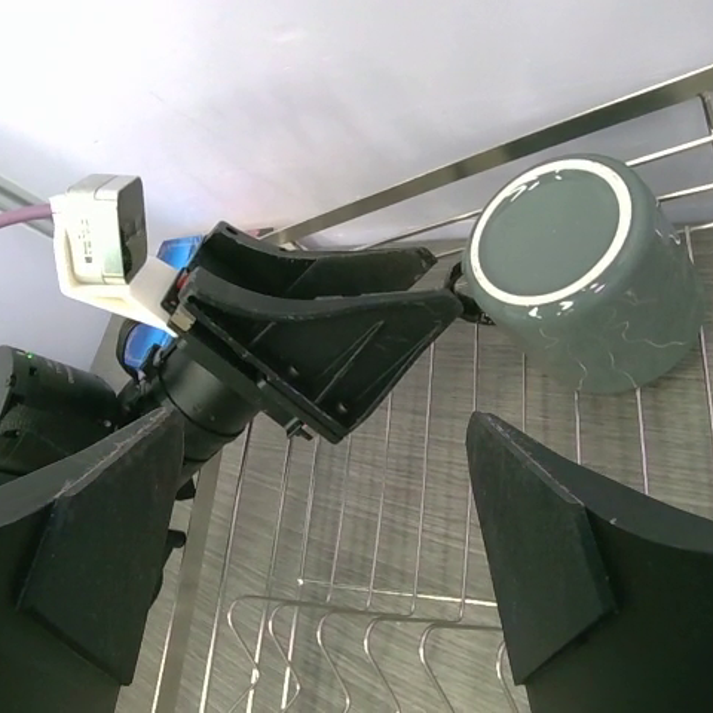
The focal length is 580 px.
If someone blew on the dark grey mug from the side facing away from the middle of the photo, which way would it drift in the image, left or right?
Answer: left
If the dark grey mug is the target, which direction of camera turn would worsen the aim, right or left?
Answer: left
